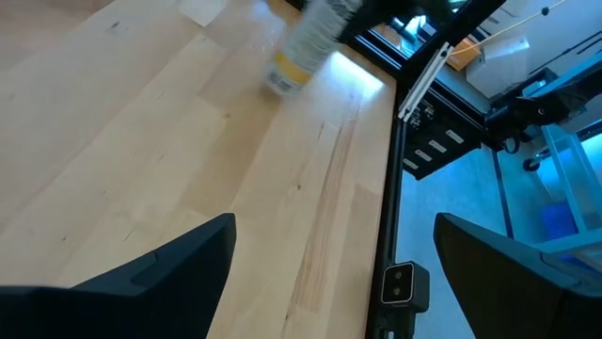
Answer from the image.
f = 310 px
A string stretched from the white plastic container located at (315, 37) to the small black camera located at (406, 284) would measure 291 mm.
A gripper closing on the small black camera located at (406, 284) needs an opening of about 48 mm.
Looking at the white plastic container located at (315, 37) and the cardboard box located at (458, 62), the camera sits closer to the white plastic container.
